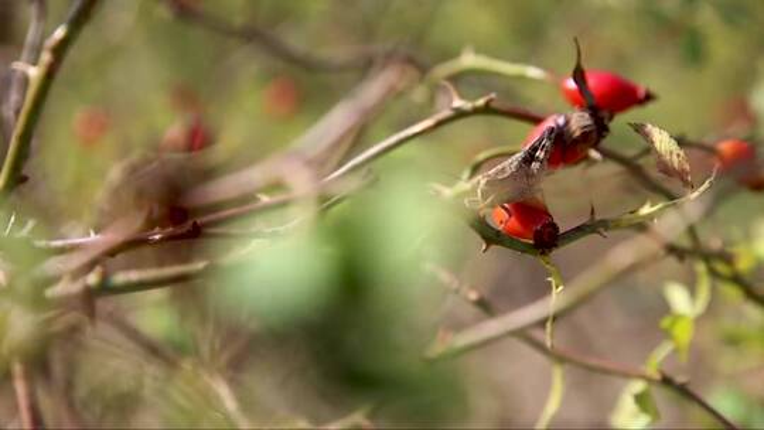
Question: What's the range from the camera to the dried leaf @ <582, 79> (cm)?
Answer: 37 cm.

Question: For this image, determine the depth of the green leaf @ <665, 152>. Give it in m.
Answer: 0.33 m.

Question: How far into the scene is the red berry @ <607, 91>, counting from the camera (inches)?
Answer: 16 in.

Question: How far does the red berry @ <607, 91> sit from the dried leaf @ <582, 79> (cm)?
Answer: 3 cm.

